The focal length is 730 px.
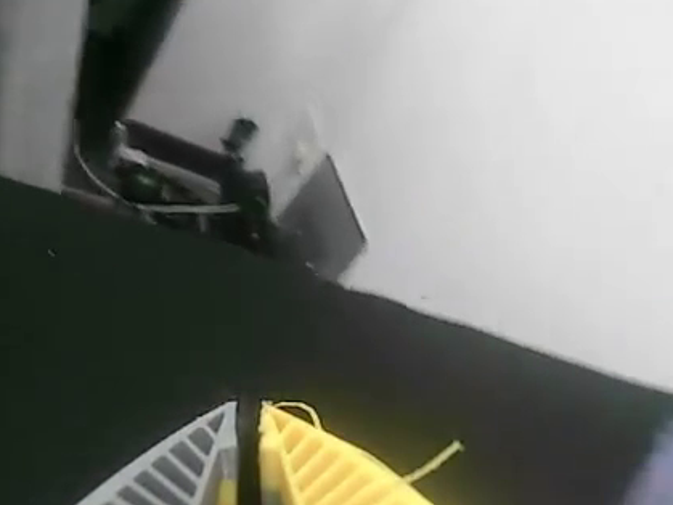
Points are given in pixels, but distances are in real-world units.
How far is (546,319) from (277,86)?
26.30 inches

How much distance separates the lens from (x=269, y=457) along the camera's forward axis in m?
0.119

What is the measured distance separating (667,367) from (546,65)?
34.5cm

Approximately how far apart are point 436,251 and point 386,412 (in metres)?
0.599

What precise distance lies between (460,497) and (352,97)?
2.697ft

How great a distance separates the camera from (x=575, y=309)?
2.428 feet

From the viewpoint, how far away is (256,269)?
353mm

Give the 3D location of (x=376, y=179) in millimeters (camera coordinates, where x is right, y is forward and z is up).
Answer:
(56, 1021, 101)

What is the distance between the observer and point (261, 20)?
1.151 m

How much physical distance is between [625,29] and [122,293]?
2.027 feet

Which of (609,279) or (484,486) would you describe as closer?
(484,486)

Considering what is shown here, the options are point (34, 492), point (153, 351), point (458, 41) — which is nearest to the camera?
point (34, 492)

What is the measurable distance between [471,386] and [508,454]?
0.040 meters

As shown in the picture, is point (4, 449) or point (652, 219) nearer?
point (4, 449)

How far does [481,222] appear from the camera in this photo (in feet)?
2.805

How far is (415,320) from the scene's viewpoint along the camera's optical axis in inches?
15.65

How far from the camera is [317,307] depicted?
14.07 inches

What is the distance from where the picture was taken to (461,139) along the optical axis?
89.6 cm

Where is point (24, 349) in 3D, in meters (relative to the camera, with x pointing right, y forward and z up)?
(-0.108, 0.251, -0.034)

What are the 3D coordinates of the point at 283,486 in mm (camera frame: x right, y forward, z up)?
(-8, 114, -37)

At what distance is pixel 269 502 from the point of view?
0.117 meters

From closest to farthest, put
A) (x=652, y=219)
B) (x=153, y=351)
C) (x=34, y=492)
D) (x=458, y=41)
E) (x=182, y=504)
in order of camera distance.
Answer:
(x=182, y=504), (x=34, y=492), (x=153, y=351), (x=652, y=219), (x=458, y=41)

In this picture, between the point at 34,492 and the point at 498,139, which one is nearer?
the point at 34,492
